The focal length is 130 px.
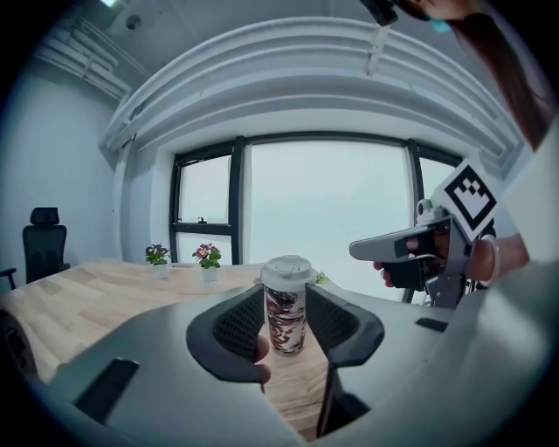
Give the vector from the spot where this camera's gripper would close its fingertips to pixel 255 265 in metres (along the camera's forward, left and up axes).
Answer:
(0.588, 0.152, -0.192)

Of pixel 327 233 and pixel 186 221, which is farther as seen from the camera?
pixel 186 221

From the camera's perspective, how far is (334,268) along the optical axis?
1.078m

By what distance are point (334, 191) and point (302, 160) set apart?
39.9cm

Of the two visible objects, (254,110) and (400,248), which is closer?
(400,248)

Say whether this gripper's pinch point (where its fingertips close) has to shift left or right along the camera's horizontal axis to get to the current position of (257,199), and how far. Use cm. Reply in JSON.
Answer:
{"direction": "left", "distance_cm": 23.4}

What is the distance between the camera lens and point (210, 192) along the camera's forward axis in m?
1.275

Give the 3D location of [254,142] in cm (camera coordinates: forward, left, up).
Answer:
(116.6, 26.5, 77.4)

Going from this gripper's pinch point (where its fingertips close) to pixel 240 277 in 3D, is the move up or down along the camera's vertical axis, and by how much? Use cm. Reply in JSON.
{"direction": "down", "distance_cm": 19.6}

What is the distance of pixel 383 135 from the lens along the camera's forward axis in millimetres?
912

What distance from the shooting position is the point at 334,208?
1.067 metres

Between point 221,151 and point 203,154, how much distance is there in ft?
0.797

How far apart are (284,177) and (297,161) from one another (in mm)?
186

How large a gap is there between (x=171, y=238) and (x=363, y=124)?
2.296 m

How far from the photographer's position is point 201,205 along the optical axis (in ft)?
4.298

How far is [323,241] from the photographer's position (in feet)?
3.585

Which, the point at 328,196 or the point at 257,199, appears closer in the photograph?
the point at 328,196

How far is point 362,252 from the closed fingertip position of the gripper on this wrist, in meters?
0.089

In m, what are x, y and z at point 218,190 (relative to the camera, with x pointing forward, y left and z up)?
(1.254, 0.642, 0.315)

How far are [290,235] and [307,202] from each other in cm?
32.6

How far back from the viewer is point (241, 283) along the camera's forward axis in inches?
19.34

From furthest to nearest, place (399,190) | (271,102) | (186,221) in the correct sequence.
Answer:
(186,221)
(399,190)
(271,102)

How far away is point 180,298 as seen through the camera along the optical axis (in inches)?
13.03

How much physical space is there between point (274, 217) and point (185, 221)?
1.102 m

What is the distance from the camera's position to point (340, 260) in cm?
106.8

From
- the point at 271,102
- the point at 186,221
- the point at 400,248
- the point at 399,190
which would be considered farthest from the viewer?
the point at 186,221

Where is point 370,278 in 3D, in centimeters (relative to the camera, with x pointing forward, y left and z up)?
(101.1, -80.9, -51.6)
